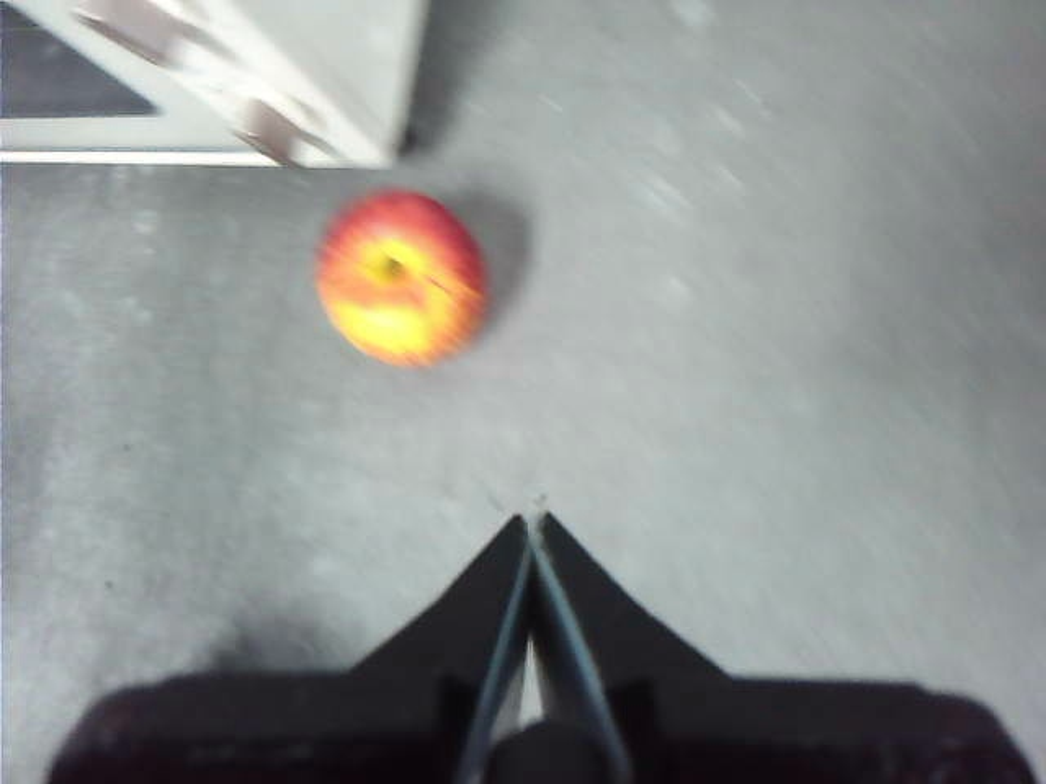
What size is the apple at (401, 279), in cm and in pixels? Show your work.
Actual span: about 7.6 cm
Opposite edges: (362, 199), (440, 357)
Apparent span = sqrt((440 - 362)^2 + (357 - 199)^2) = 176 px
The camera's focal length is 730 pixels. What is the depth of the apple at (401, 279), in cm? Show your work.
Depth = focal length * actual span / apparent span = 730 * 7.6 / 176 = 31.5 cm
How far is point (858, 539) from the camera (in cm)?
29.8
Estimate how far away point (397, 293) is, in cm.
30.9
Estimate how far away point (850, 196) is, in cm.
32.3
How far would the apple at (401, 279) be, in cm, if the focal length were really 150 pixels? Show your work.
Depth = focal length * actual span / apparent span = 150 * 7.6 / 176 = 6.5 cm
